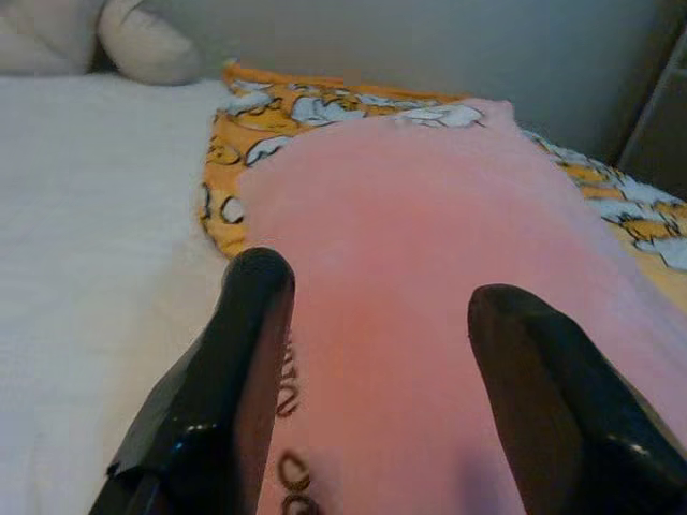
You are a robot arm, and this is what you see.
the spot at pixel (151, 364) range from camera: 32 cm
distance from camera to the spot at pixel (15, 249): 41 cm
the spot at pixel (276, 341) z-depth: 9 cm
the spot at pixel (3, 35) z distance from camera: 90 cm
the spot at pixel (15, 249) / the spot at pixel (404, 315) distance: 40 cm
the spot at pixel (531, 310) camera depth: 8 cm
